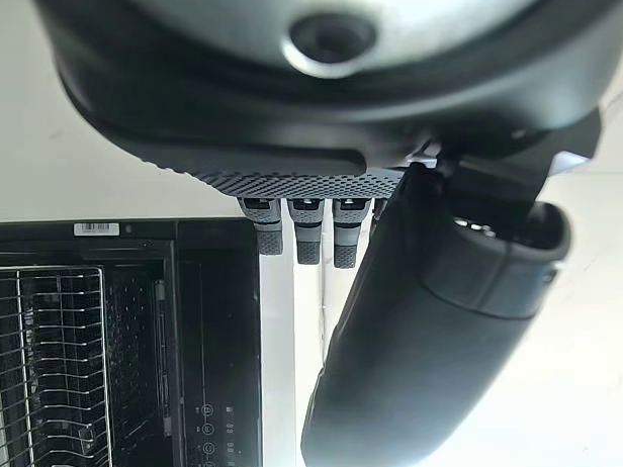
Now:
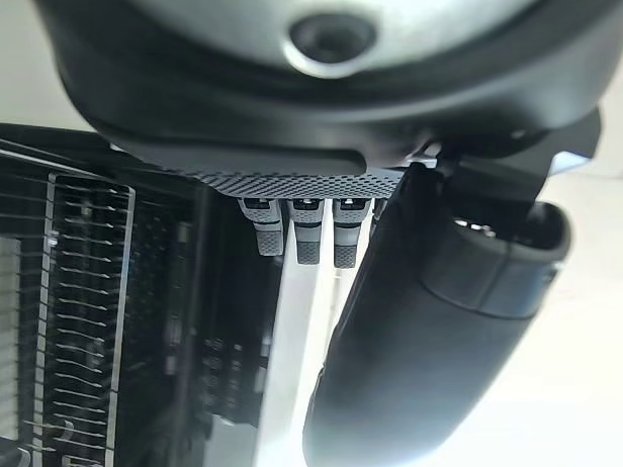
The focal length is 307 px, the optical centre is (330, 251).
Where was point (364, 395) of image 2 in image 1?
moved
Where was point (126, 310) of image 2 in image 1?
[114, 380]
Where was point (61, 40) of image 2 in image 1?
on the gripper
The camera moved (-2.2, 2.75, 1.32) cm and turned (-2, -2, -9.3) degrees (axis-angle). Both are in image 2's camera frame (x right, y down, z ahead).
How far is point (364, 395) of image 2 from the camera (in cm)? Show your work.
In image 1: it moved, so can't triangulate
Depth: about 8.1 cm
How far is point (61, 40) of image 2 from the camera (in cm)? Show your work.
In image 1: it moves with the camera, so can't triangulate
Depth: about 5.3 cm
